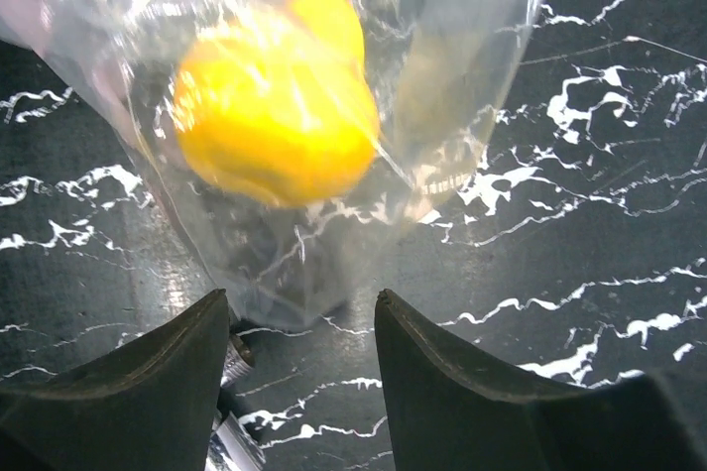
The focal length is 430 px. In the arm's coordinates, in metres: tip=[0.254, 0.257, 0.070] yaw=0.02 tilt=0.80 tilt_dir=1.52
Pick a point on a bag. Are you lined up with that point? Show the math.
Bag: pixel (300, 111)
Where the gripper would land if lowered straight down: (291, 273)
Error right in the image ≈ 0.000 m
Error up in the image ≈ 0.062 m
Image right, in the arm's axes = (cos(yaw), sin(yaw)) = (cos(0.02), sin(0.02)) = (1.000, 0.020)
Image up, in the arm's axes = (-sin(yaw), cos(yaw)) = (-0.020, 1.000)
Move = error right * image right + error up * image up = 0.000 * (1.000, 0.020) + 0.062 * (-0.020, 1.000) = (-0.001, 0.062) m
Target = tip + move = (0.254, 0.257) + (-0.001, 0.062) = (0.253, 0.319) m
Distance to move = sqrt((-0.001)^2 + 0.062^2) = 0.062 m
Lined up (within 0.02 m)? 0.062 >= 0.02, so no
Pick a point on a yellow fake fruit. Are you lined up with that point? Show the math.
Yellow fake fruit: pixel (275, 113)
Where the gripper would land if lowered straight down: (291, 273)
Error right in the image ≈ -0.008 m
Error up in the image ≈ 0.061 m
Image right, in the arm's axes = (cos(yaw), sin(yaw)) = (cos(0.02), sin(0.02)) = (1.000, 0.020)
Image up, in the arm's axes = (-sin(yaw), cos(yaw)) = (-0.020, 1.000)
Move = error right * image right + error up * image up = -0.008 * (1.000, 0.020) + 0.061 * (-0.020, 1.000) = (-0.009, 0.061) m
Target = tip + move = (0.254, 0.257) + (-0.009, 0.061) = (0.245, 0.318) m
Distance to move = sqrt((-0.009)^2 + 0.061^2) = 0.062 m
Lined up (within 0.02 m)? 0.062 >= 0.02, so no
